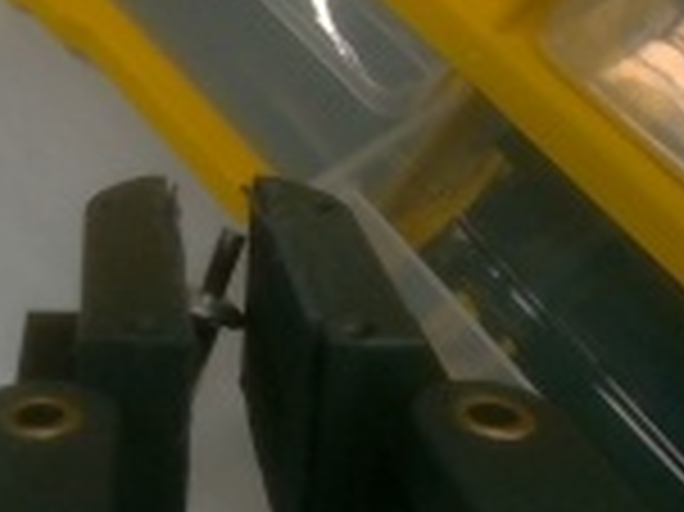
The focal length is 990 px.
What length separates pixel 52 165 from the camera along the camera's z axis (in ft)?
0.905

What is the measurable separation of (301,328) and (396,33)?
0.400ft

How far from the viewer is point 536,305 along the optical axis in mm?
270

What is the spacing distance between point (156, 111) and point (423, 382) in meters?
0.208

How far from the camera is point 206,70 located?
265mm

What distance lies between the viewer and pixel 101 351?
0.075 metres

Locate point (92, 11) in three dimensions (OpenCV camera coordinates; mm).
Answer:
(-72, -71, 275)

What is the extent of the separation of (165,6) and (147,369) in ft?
0.675

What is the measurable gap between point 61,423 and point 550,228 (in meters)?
0.210

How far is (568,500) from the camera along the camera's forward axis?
6.7cm

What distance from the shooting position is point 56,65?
291 millimetres

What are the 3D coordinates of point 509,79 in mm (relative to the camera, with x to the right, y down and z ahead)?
(28, -31, 182)

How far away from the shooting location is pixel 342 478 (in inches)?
3.18

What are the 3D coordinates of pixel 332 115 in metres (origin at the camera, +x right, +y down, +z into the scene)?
(-0.003, -0.034, 0.241)

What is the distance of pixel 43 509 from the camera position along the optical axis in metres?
0.059

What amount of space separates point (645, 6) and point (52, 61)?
0.605ft

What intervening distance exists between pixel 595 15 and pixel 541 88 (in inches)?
0.57

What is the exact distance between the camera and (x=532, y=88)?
180 mm
